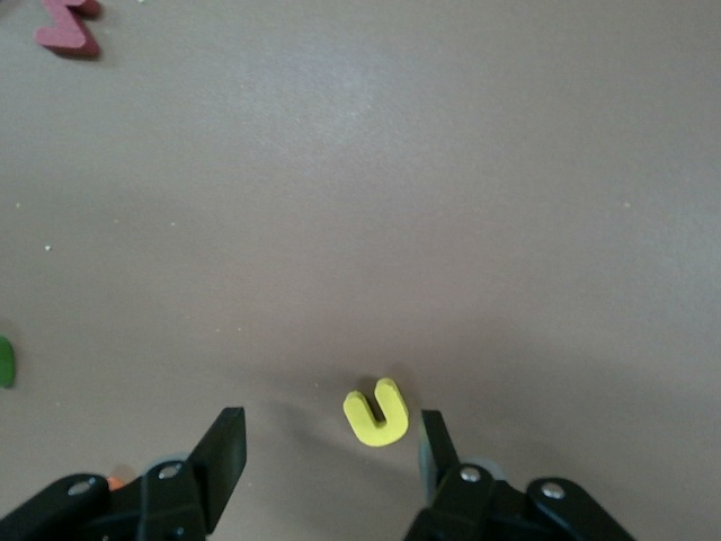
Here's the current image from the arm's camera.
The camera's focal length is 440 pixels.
(1) What's the range from the camera to the spot at pixel (x=277, y=490)? Answer in millimeters.
Solution: Roughly 196 millimeters.
(2) how far away is the spot at pixel (x=334, y=479) from the camera in this shot
Answer in millimeters.
Solution: Roughly 193 millimeters.
(3) what depth is the spot at pixel (x=138, y=187) at
Answer in millimeters.
Solution: Roughly 192 millimeters.
